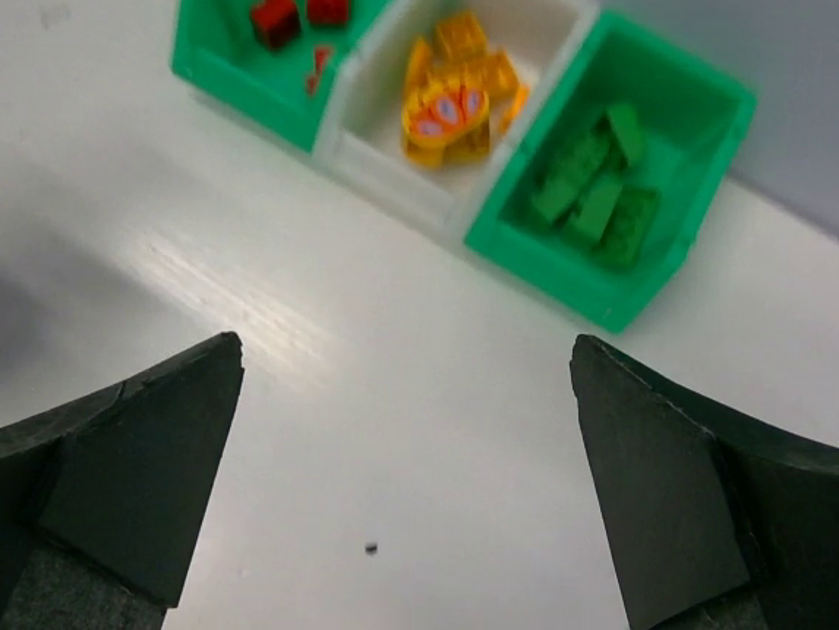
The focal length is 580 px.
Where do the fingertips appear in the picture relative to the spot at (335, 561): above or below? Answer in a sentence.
In the picture, the fingertips are above the spot at (335, 561).
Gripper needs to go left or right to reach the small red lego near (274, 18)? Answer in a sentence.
With the gripper as reference, the small red lego near (274, 18) sits to the left.
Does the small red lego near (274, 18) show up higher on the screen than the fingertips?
Yes.
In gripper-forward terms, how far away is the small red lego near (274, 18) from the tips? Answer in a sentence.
The fingertips would draw level with the small red lego near (274, 18) after a forward move of 332 millimeters.
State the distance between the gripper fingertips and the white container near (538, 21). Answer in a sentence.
Measured from the fingertips, the white container is 346 millimeters away.
